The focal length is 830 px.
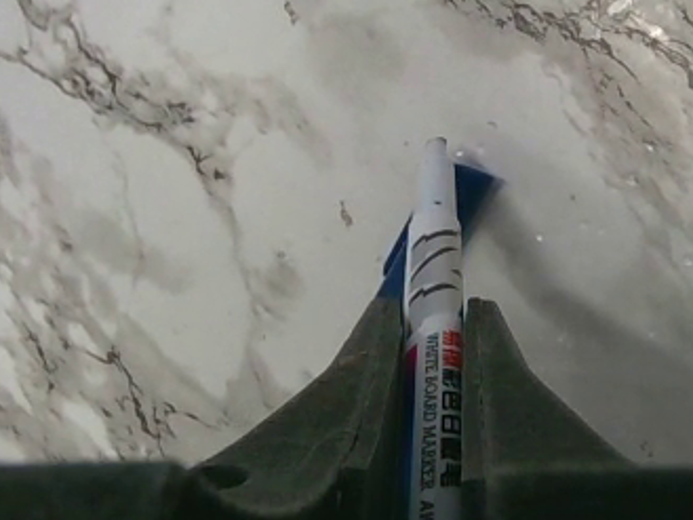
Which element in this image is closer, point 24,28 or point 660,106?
point 660,106

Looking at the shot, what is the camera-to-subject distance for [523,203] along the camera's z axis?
0.18 meters

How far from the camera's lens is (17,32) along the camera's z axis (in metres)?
0.27

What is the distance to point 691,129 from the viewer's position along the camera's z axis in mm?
163

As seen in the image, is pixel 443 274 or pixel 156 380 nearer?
pixel 443 274

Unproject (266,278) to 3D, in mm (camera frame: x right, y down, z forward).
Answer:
(-20, 5, 224)

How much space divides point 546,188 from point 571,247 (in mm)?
14

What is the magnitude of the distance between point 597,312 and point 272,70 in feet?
0.34

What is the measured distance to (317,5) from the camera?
0.684ft

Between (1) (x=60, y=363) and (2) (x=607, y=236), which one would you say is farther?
(1) (x=60, y=363)

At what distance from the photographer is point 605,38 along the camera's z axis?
0.560 ft

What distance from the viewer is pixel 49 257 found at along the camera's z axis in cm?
26.7

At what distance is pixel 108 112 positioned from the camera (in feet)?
0.82

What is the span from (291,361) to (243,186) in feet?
0.16

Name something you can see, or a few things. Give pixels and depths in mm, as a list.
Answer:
- white whiteboard marker (437, 253): 148 mm
- small blue cap (472, 194): 189 mm

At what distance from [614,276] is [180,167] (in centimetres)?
12.4

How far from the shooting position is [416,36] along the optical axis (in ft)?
0.64

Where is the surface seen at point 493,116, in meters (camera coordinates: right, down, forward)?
(0.034, -0.033, 0.186)
